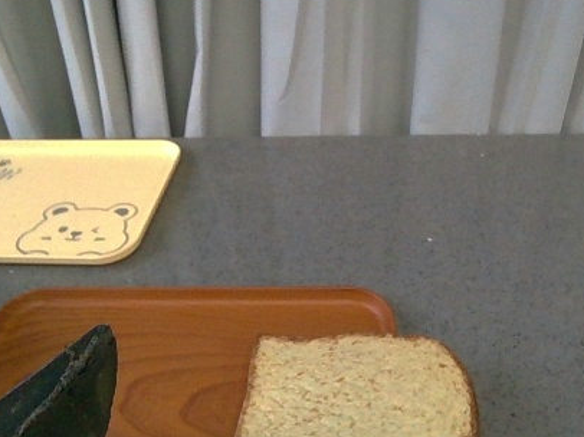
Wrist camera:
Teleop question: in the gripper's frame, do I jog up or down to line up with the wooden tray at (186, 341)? Down
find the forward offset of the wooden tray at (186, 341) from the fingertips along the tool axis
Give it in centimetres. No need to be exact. 25cm
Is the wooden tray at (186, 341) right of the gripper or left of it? Left
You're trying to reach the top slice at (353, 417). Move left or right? Right
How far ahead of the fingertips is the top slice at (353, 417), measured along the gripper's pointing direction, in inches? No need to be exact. 6in
